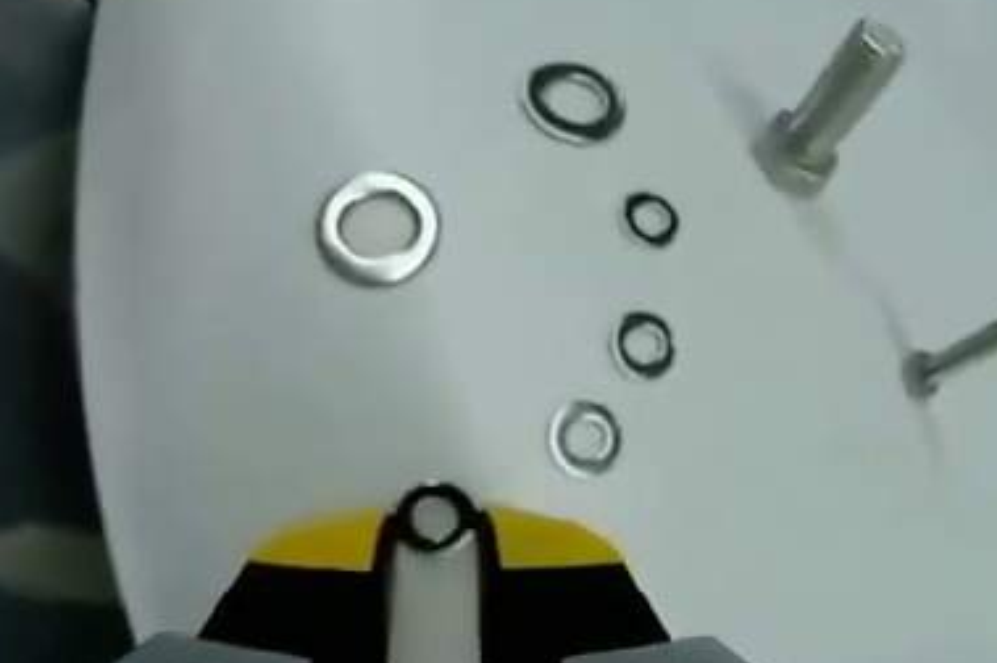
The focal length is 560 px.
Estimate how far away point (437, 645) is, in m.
0.113
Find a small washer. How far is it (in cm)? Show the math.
Position in the image: (372, 269)
Edge pixels: (337, 271), (421, 187)
Size in pixels = sqrt((421 - 337)^2 + (271 - 187)^2) = 119 px
Physical size: about 3.6 cm
Distance from the camera = focal length * physical size / size in pixels = 560 * 3.6 / 119 = 16.9 cm
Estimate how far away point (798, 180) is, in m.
0.164
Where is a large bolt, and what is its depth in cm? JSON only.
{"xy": [798, 148], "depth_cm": 15.5}
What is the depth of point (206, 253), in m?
0.160
